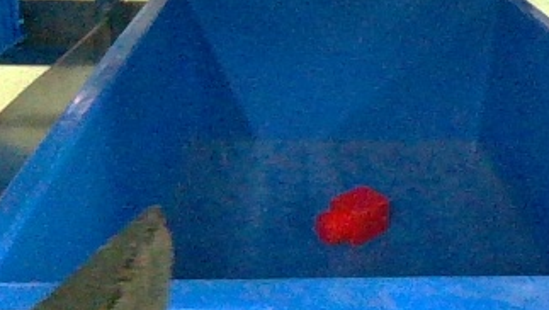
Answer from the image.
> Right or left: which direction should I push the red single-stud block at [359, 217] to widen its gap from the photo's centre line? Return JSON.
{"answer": "right"}
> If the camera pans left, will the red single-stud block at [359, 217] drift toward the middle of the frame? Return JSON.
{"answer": "no"}
